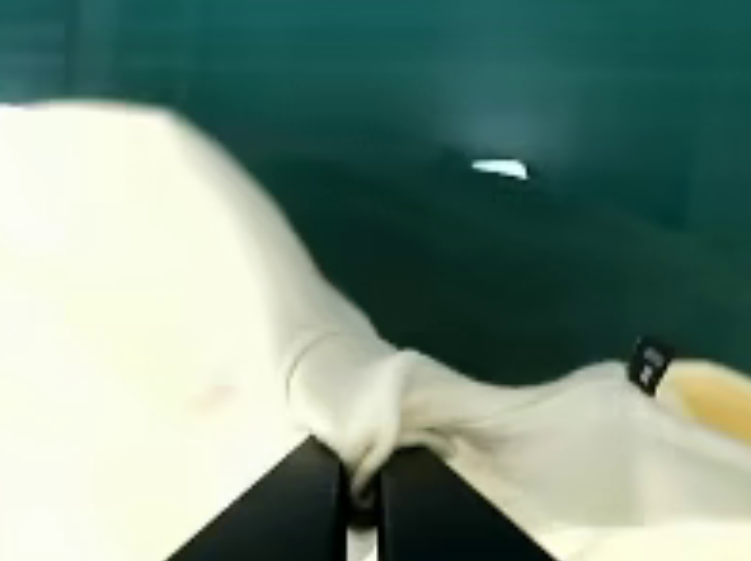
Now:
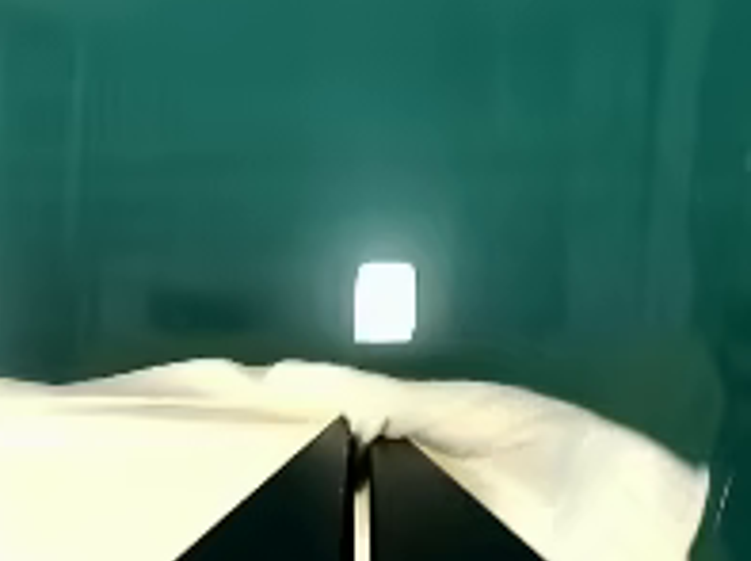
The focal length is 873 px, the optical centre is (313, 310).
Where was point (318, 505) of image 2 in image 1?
on the gripper
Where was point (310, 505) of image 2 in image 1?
on the gripper
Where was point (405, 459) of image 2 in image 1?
on the gripper
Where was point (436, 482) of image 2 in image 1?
on the gripper
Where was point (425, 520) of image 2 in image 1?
on the gripper
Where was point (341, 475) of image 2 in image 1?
on the gripper
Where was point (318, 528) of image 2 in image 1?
on the gripper
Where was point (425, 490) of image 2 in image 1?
on the gripper
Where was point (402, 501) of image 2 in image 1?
on the gripper
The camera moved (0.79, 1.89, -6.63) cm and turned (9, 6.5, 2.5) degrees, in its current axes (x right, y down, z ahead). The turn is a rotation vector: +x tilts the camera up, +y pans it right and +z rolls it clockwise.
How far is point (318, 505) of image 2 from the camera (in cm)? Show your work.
Same point in image 1: it moves with the camera, so can't triangulate
Depth ≈ 12.5 cm
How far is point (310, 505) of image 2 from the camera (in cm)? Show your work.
Same point in image 1: it moves with the camera, so can't triangulate
Depth ≈ 12.5 cm
